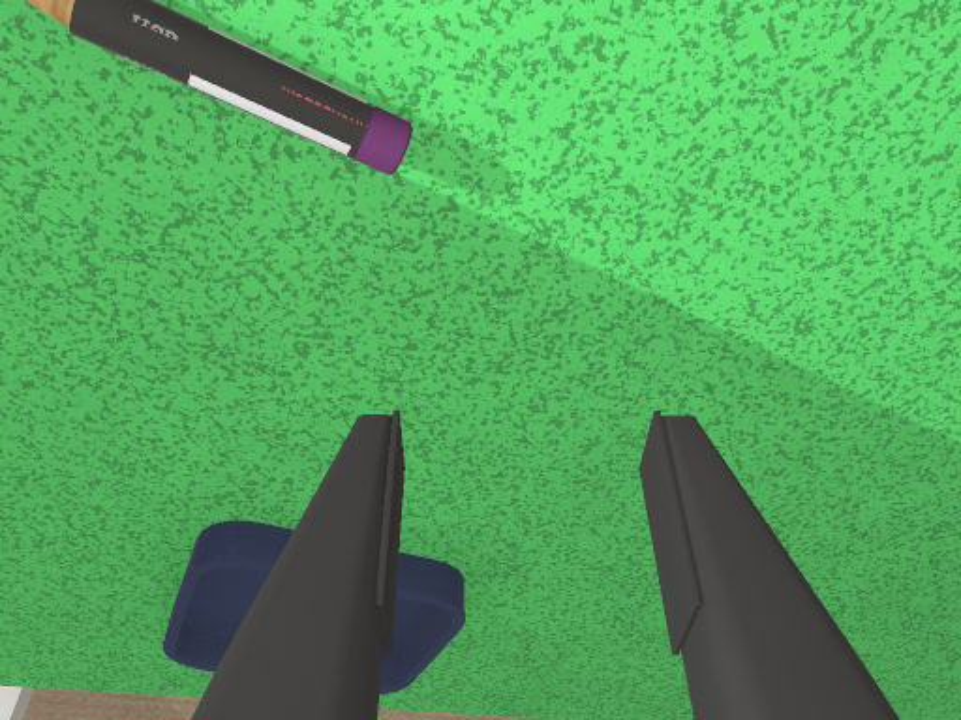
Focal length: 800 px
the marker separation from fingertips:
137 mm
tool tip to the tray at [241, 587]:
347 mm
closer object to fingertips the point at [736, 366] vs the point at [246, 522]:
the point at [736, 366]
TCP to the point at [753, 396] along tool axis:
132 mm
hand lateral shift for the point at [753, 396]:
right: 109 mm
